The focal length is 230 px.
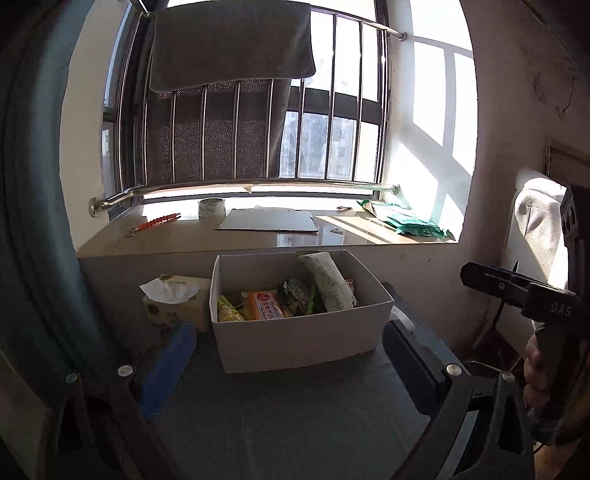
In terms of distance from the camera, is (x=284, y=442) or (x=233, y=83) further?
(x=233, y=83)

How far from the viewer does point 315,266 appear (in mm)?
427

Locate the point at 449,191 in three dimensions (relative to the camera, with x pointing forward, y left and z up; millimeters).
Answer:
(656, -577, 233)

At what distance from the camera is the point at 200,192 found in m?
0.940

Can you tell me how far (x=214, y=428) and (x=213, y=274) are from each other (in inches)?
10.15

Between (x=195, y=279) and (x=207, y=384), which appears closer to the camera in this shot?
(x=207, y=384)

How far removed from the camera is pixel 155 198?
90.6 centimetres

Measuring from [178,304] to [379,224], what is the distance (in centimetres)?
65.2

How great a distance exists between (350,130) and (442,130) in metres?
0.399

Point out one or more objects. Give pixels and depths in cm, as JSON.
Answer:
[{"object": "orange packet", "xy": [264, 305], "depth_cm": 41.8}, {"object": "box", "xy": [295, 332], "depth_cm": 31.5}]

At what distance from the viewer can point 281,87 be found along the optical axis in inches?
27.72

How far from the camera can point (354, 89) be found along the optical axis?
0.763m

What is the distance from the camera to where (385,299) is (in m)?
0.367

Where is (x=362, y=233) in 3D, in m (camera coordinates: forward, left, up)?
(0.629, -0.205, 0.063)

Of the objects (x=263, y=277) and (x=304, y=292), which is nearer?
(x=304, y=292)

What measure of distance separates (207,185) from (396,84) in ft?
3.352

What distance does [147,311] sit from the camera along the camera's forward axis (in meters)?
0.380

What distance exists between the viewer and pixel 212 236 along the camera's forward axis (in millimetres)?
552
